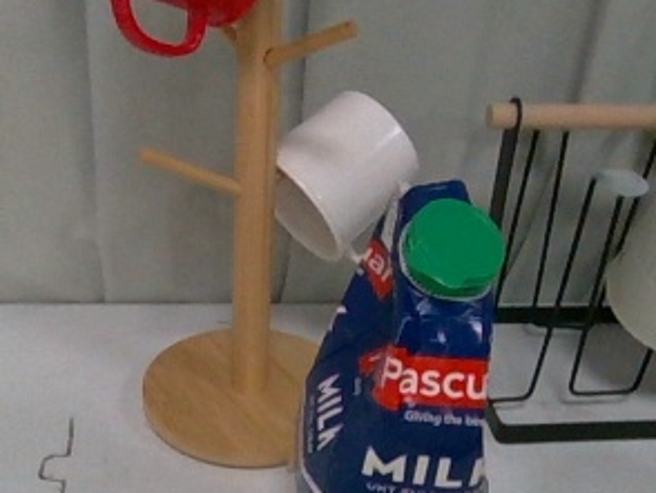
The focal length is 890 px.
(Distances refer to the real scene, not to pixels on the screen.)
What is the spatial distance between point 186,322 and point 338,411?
29.3 centimetres

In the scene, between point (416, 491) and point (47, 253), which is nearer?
point (416, 491)

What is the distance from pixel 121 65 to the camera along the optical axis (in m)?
0.503

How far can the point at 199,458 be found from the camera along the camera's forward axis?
478 mm

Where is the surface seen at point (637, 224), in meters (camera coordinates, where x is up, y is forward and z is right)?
(0.011, 0.502, 0.165)

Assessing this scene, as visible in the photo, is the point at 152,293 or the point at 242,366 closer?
the point at 242,366

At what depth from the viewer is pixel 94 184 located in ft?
1.815

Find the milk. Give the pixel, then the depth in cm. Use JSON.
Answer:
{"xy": [393, 458], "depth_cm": 28.8}

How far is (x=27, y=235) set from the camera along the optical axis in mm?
570

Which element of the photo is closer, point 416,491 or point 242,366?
point 416,491

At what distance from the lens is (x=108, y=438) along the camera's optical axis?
1.612ft

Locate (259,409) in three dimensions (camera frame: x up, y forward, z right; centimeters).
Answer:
(-9.4, 50.5, -3.9)

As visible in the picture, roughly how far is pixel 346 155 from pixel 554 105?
11.6 cm

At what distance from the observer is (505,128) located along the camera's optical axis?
0.495 meters

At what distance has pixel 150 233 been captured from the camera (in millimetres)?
576

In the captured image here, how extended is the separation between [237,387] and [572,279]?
0.257 m

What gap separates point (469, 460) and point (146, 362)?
1.038 feet

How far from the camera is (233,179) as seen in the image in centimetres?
45.6
